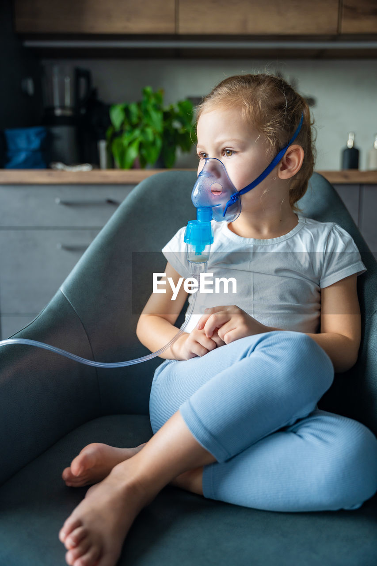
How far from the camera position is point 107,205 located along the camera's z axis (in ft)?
6.52

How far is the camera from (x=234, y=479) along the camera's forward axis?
1.95 feet

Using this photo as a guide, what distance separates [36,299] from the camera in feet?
6.77

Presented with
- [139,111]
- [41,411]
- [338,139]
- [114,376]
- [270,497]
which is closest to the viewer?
[270,497]

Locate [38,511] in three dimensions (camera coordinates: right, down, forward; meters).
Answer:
(-0.19, 0.29, 0.58)

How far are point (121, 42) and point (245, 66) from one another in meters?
0.68

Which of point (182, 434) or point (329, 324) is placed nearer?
point (182, 434)

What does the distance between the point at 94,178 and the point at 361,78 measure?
1.58m

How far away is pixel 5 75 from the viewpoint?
7.00 ft

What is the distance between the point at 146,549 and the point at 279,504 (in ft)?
0.56

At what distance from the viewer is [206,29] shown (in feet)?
7.04

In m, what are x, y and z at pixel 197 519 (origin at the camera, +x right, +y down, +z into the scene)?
(0.01, 0.30, 0.57)

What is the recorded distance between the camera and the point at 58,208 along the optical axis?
6.53 feet

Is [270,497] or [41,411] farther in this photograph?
[41,411]

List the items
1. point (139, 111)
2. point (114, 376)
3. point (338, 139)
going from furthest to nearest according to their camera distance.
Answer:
point (338, 139) > point (139, 111) > point (114, 376)

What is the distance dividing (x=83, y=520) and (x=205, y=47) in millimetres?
2266

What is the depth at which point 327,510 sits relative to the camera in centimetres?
57

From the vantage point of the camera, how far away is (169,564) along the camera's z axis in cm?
49

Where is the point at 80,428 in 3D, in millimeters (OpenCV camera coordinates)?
(-192, 259, 808)

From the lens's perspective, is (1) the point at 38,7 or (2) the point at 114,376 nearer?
(2) the point at 114,376

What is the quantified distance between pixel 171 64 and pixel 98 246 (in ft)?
6.11

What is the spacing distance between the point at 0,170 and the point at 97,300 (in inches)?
50.5

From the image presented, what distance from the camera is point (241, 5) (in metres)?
2.11
